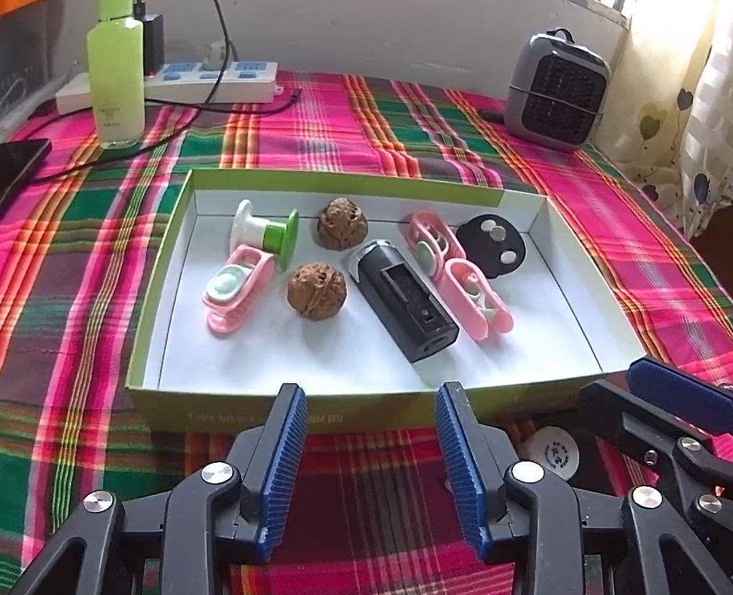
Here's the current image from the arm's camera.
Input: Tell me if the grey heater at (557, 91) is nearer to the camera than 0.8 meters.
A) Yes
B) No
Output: A
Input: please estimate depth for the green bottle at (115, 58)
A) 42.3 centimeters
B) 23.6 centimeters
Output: B
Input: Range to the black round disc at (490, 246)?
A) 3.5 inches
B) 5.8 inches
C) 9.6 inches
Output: C
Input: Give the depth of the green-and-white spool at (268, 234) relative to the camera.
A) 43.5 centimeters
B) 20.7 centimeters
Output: B
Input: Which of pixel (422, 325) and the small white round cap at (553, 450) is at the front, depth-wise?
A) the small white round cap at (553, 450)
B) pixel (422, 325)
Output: A
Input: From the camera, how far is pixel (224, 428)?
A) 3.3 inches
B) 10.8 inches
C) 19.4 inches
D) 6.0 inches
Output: D
